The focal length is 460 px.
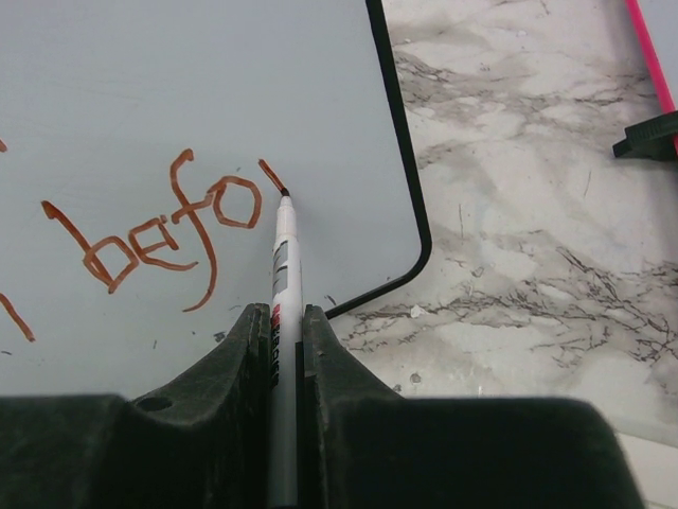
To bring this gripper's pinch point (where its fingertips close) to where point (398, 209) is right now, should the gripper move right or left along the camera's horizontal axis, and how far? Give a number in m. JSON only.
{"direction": "right", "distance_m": 0.044}

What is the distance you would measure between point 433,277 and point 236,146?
0.145m

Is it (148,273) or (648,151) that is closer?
(148,273)

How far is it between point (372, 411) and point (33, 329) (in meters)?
0.208

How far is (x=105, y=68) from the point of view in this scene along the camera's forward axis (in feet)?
0.493

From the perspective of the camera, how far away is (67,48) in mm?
143

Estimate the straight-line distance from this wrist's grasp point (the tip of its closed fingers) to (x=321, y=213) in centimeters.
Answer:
7.4

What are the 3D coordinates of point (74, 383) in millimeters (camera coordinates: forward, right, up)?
(212, -127, -62)

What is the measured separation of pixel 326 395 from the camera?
78mm

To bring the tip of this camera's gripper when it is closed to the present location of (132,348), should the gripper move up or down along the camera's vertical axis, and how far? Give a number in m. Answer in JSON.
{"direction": "down", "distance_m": 0.025}

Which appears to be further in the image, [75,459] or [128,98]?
[128,98]

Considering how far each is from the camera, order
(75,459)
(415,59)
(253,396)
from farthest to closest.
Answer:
1. (415,59)
2. (253,396)
3. (75,459)

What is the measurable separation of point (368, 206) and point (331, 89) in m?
0.058

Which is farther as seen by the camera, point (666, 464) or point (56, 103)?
point (666, 464)

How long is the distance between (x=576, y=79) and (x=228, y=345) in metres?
0.314

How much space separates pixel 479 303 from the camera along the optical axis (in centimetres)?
26.9

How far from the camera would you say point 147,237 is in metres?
0.187

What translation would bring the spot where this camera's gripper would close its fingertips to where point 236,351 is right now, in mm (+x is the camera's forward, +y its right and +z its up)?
(-48, -6, -2)

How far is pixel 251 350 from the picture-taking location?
10.2cm

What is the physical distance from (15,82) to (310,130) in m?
0.105

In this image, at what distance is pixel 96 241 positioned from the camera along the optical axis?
7.11 inches

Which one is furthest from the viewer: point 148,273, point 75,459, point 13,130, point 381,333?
point 381,333

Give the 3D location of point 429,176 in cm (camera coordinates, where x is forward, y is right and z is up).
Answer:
(29.6, 5.7, 4.9)

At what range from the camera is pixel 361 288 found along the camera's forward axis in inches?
9.58

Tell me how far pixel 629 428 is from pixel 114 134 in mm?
281

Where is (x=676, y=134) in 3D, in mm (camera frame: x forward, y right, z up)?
(267, 186, 66)

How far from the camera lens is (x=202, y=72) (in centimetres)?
16.2
